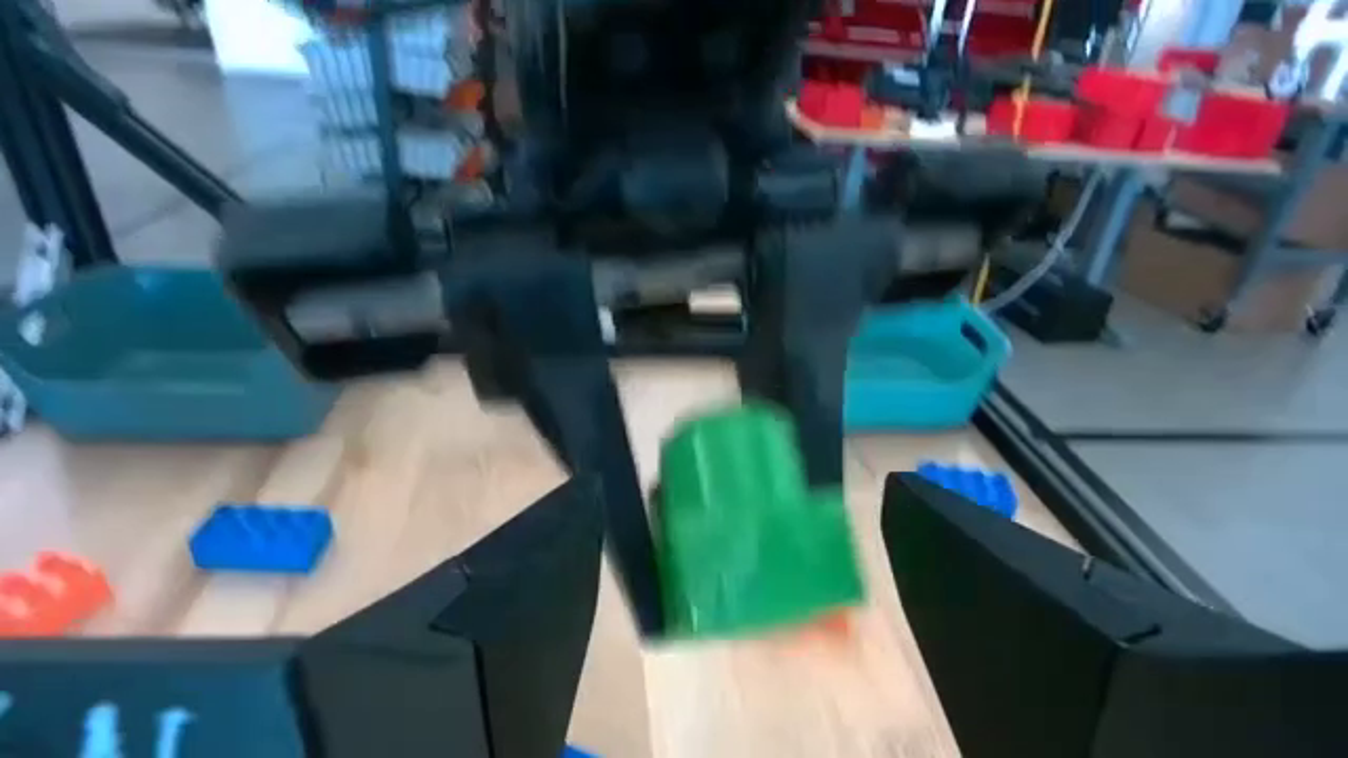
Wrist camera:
Sharing only one half of the picture, left or right, which half would mostly leave out the teal bin near (152,367)? right
Which side edge, right or left, could the teal bin near (152,367) reach with the shorter sideways trip? left
